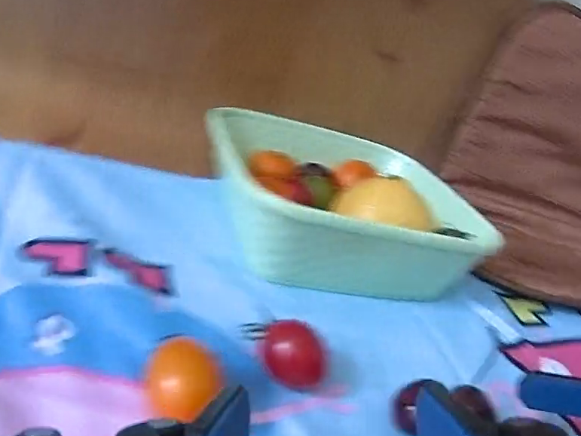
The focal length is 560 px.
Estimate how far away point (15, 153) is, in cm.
31.0
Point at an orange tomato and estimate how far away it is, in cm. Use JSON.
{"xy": [183, 378], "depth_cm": 18.8}
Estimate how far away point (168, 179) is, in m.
0.366
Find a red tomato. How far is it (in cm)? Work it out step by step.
Position in the image: (295, 353)
Edges: (259, 355), (328, 355)
Size in pixels = 328 - 259 = 69 px
Real size ≈ 2.9 cm
Depth = focal length · real size / size in pixels = 560 · 2.9 / 69 = 23.5 cm
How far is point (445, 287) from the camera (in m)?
0.349
